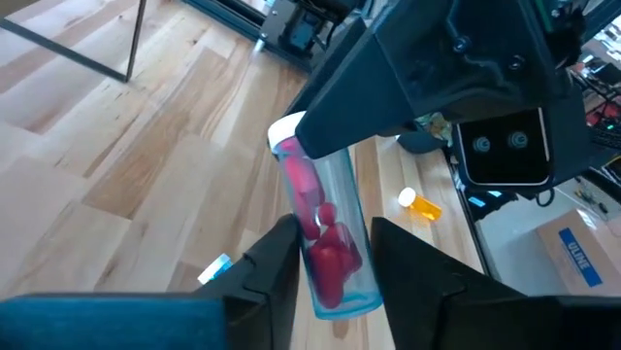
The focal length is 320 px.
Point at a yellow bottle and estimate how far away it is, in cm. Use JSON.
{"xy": [410, 200], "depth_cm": 44.6}
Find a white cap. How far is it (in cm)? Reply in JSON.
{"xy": [281, 130], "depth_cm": 10.3}
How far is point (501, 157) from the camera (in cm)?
14.4
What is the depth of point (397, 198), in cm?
46.2
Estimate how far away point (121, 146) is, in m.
0.28
